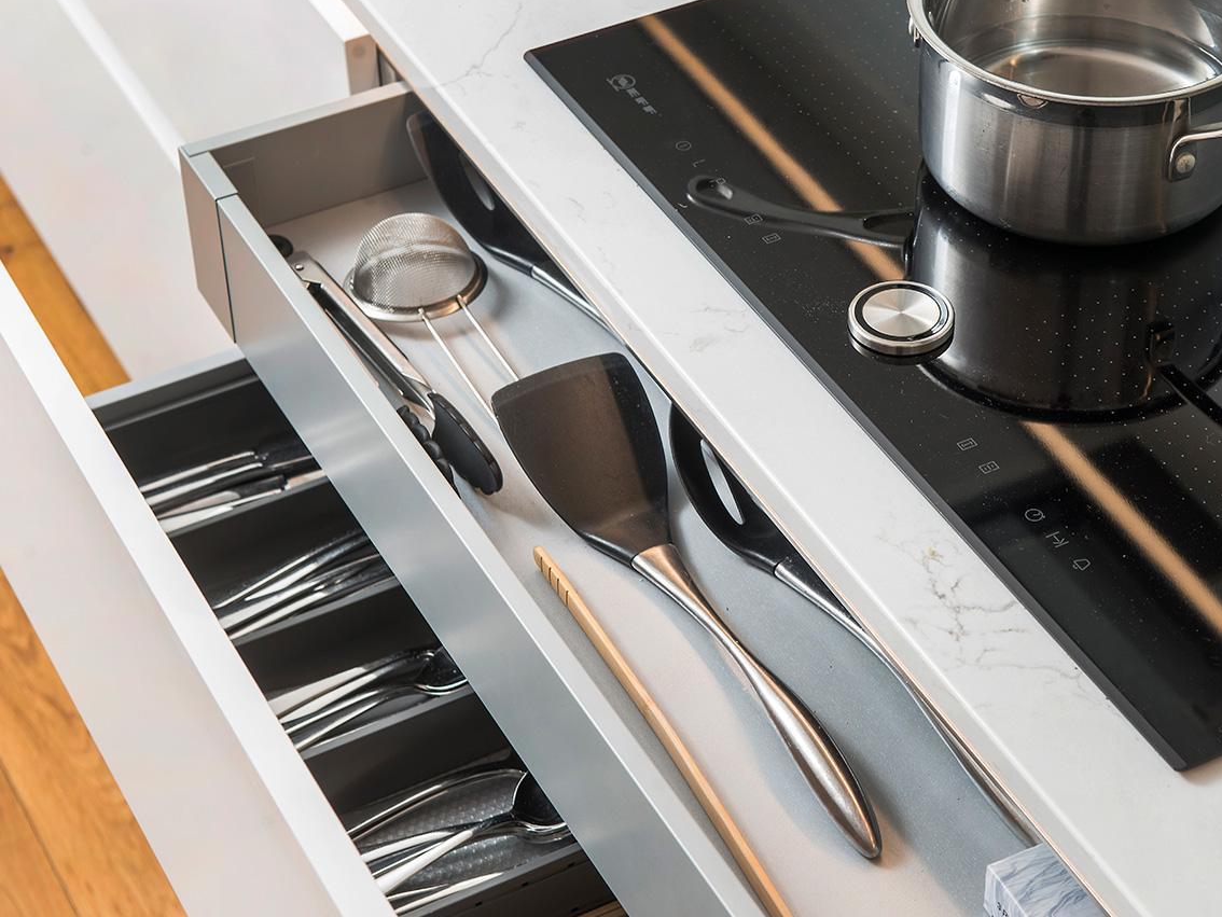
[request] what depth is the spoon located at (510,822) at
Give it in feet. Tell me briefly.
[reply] The depth of the spoon located at (510,822) is 4.4 ft.
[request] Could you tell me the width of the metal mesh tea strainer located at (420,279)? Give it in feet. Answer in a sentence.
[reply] The width of the metal mesh tea strainer located at (420,279) is 0.2 ft.
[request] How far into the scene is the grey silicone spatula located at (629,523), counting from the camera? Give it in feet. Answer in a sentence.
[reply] From the viewpoint of this photo, the grey silicone spatula located at (629,523) is 4.0 ft away.
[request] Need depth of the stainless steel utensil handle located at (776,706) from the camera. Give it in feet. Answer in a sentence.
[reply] The range from the camera to the stainless steel utensil handle located at (776,706) is 3.7 ft.
